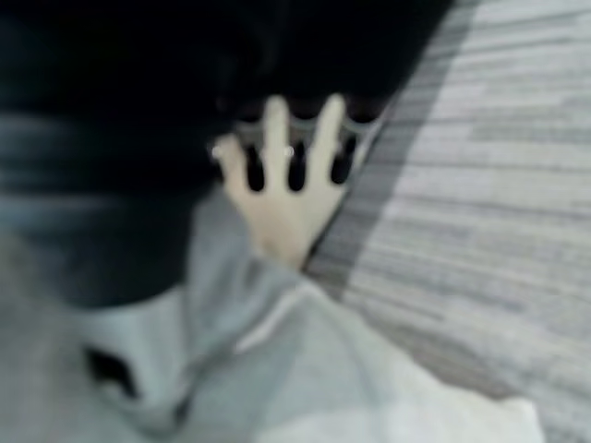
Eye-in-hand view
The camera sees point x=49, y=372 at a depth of 11 cm.
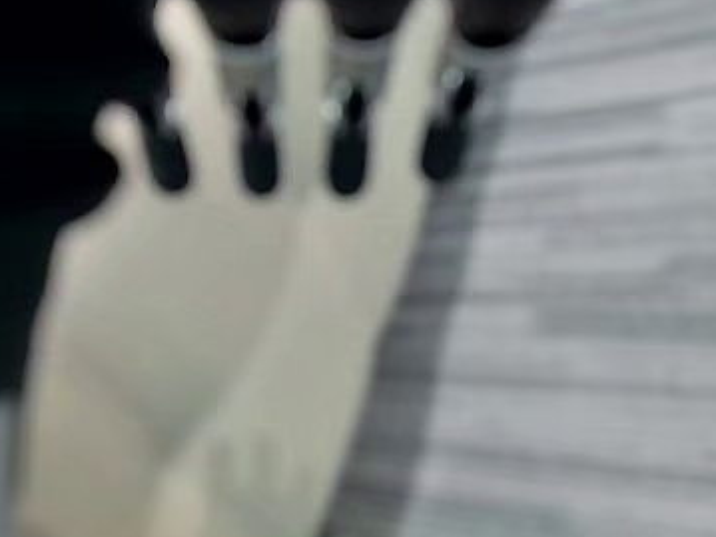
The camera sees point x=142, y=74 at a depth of 11 cm.
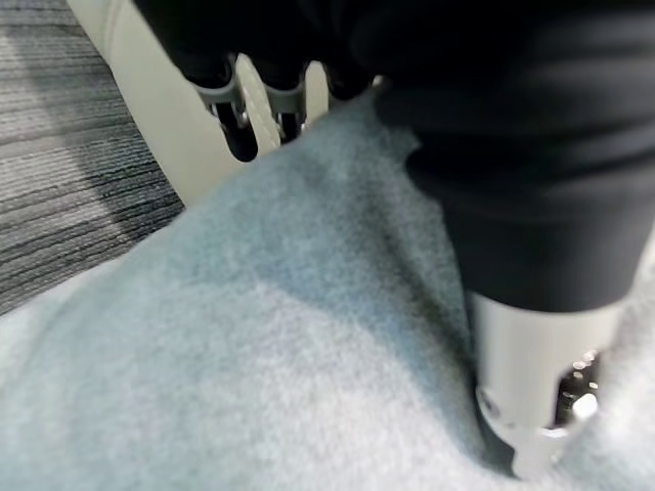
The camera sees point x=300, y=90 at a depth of 13 cm.
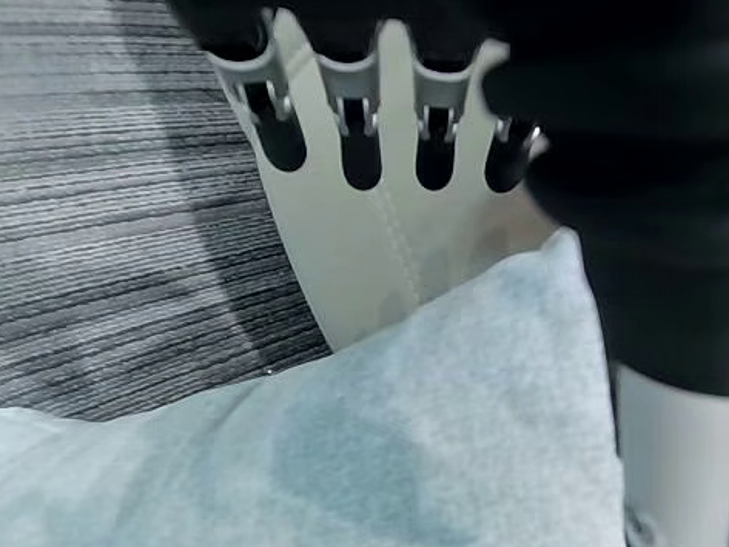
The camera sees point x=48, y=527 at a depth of 19 cm.
